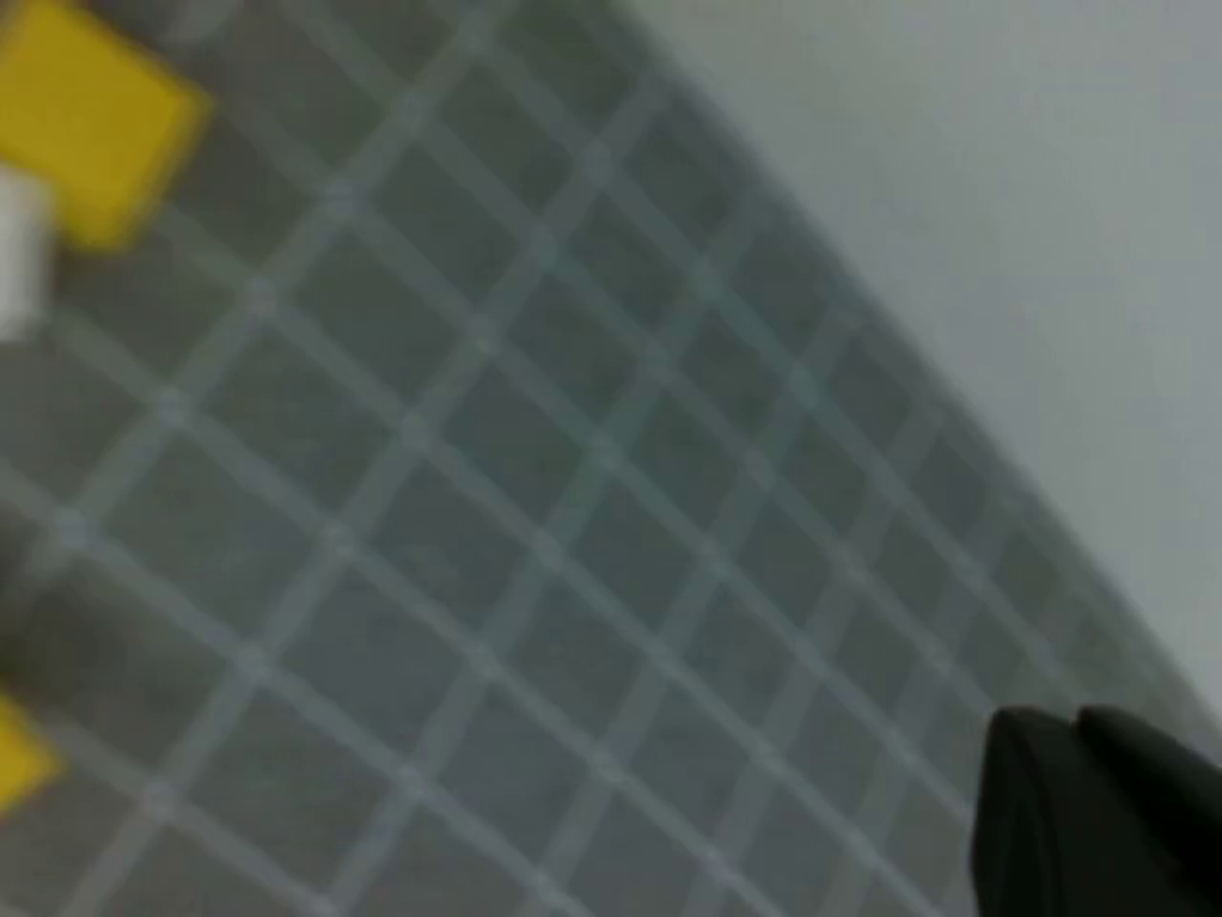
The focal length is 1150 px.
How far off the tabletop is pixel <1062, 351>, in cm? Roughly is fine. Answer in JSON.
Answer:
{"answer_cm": 5}
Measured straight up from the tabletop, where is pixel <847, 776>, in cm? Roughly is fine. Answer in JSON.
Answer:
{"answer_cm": 0}
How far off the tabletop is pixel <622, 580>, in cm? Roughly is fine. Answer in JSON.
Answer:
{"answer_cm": 0}
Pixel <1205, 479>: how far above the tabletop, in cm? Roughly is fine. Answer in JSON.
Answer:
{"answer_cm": 7}
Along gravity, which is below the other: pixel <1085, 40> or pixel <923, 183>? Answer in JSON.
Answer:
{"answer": "pixel <923, 183>"}
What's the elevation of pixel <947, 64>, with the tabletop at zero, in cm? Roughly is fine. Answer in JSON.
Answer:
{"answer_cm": 8}
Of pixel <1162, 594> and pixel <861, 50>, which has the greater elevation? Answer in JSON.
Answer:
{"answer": "pixel <861, 50>"}
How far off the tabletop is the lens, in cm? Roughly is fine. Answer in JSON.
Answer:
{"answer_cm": 28}
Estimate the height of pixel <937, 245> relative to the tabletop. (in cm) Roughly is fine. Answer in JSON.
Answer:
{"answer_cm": 4}
